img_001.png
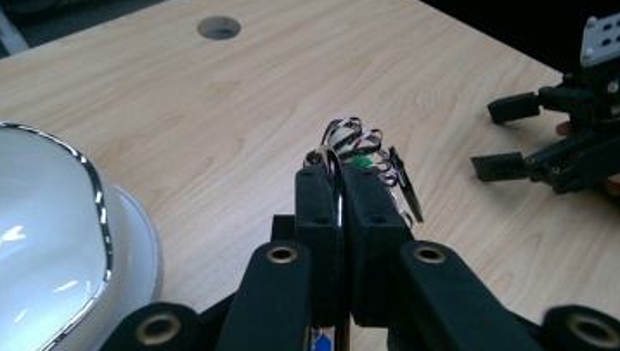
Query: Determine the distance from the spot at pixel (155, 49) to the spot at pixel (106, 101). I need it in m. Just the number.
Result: 0.086
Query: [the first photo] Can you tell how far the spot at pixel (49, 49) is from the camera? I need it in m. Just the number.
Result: 0.373
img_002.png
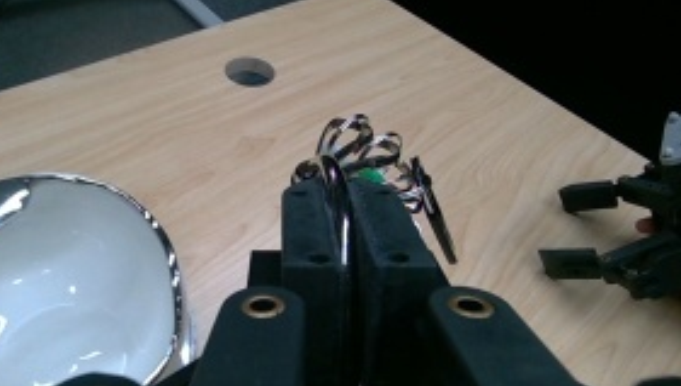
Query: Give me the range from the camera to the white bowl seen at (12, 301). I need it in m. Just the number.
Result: 0.263
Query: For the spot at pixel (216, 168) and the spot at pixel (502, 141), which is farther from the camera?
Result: spot at pixel (502, 141)
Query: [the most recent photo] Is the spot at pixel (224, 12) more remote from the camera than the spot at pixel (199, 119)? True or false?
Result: True.
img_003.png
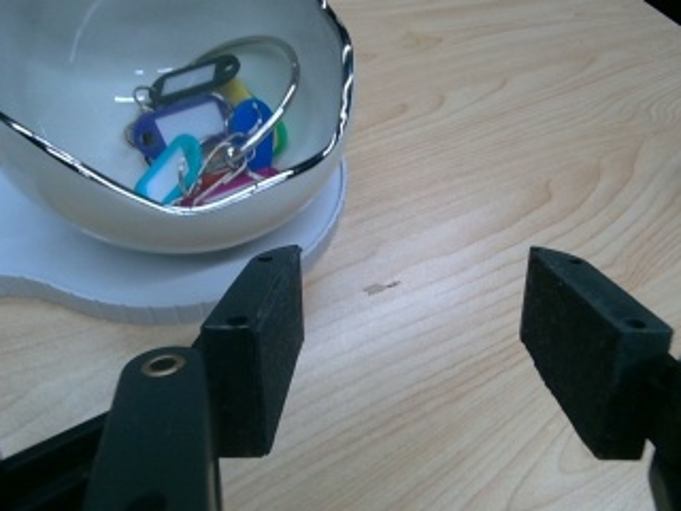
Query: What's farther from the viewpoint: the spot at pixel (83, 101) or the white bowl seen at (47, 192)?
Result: spot at pixel (83, 101)
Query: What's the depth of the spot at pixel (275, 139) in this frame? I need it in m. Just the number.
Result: 0.207
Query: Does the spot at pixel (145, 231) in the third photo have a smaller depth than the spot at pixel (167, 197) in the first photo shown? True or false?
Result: True.
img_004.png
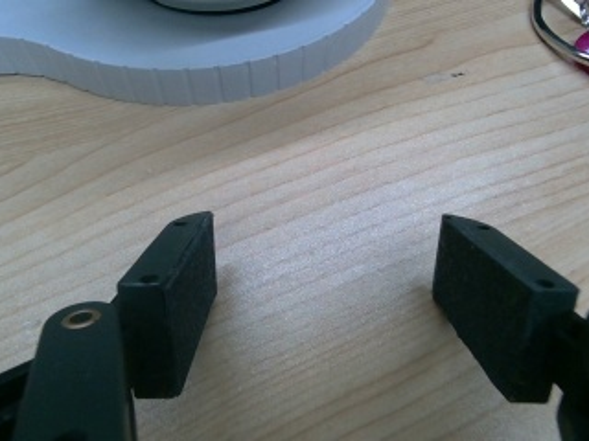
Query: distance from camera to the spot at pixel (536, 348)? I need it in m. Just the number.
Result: 0.066
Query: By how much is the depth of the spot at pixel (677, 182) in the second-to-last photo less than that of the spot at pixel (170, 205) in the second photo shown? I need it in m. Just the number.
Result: 0.069
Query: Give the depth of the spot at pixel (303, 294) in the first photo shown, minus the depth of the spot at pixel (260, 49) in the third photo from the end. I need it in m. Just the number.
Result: -0.480
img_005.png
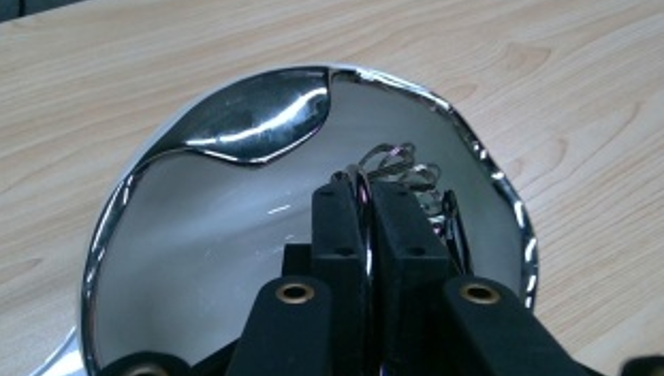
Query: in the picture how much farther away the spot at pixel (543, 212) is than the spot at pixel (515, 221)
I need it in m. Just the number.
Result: 0.108
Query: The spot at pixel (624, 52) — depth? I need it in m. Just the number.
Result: 0.321
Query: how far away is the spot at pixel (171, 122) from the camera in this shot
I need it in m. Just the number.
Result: 0.118
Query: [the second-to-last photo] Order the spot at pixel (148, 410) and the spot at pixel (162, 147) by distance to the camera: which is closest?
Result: spot at pixel (148, 410)
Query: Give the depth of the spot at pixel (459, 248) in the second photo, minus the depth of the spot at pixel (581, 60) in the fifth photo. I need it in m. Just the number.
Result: 0.100
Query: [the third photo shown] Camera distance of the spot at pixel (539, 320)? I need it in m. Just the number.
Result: 0.093
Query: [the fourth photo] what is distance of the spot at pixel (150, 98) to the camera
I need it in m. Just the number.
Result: 0.138
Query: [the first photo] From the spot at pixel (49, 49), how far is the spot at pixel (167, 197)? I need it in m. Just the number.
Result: 0.233
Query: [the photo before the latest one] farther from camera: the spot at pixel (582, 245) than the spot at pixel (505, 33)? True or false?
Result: False.
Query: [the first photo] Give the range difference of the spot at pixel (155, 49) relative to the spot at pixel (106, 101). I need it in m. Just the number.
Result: 0.052
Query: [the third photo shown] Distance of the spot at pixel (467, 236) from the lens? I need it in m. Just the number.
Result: 0.253
